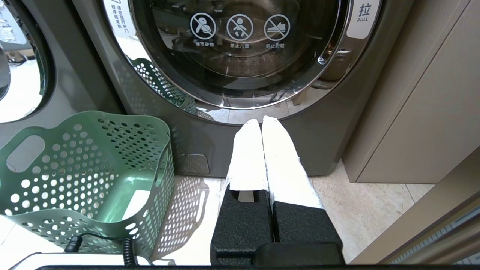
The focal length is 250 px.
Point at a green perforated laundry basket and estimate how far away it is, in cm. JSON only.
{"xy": [112, 150], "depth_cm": 79.0}
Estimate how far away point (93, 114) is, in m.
0.685
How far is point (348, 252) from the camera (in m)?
0.716
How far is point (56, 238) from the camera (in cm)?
59.2
